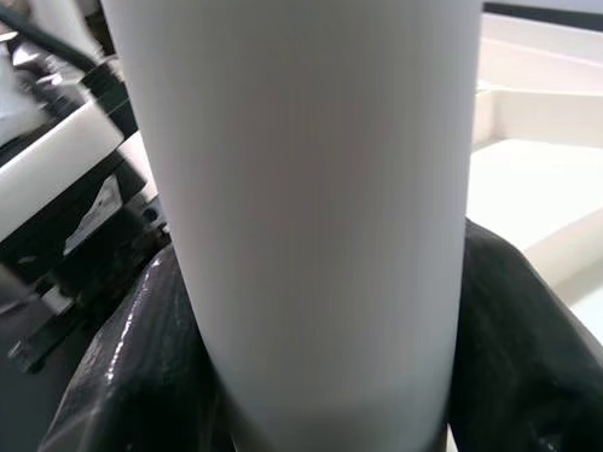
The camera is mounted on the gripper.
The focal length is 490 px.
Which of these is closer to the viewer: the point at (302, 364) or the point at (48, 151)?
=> the point at (302, 364)
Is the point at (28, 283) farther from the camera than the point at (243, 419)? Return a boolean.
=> true
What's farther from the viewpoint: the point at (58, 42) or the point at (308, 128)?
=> the point at (58, 42)
